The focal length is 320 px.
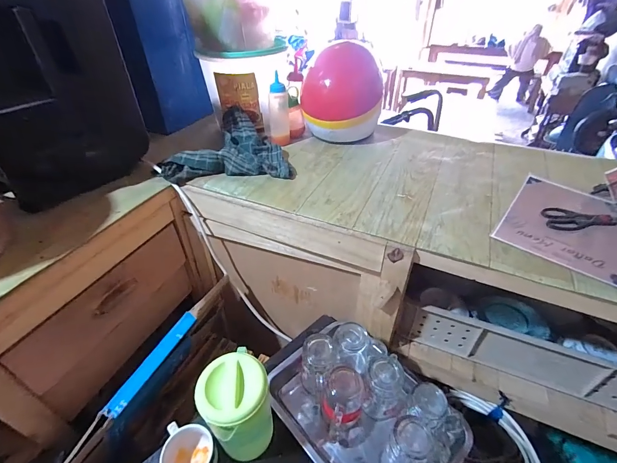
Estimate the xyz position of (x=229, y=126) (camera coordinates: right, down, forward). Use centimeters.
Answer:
(-22.5, -29.8, 91.1)

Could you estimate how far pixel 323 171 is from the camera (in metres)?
0.813

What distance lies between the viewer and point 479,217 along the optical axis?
0.661 meters

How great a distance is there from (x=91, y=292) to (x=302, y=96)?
2.374 ft

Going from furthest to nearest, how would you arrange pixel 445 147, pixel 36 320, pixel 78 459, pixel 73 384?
pixel 445 147 > pixel 73 384 > pixel 36 320 > pixel 78 459

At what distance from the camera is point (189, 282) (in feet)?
3.134

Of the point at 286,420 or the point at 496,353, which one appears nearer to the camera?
the point at 286,420

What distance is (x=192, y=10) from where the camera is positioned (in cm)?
80.0

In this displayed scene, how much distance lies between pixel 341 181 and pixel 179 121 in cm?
71.1

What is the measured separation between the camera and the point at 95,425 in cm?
56.2

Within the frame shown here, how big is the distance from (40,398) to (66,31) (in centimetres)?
70.7

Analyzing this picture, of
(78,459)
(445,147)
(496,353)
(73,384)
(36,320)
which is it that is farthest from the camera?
(445,147)

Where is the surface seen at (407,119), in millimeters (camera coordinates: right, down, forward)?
(344, -388, 1107)

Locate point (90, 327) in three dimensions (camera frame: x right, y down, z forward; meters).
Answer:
(-0.454, 0.199, 0.666)

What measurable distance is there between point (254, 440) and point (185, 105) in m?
1.062

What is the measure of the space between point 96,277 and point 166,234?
193 millimetres

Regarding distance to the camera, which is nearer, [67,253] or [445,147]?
[67,253]

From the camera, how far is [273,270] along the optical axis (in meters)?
0.856

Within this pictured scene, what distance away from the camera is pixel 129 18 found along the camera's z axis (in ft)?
2.628

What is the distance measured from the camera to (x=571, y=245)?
59.9 centimetres

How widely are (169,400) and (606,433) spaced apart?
3.241ft

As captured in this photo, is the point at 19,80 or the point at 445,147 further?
the point at 445,147

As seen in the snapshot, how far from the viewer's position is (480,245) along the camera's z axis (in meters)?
0.590
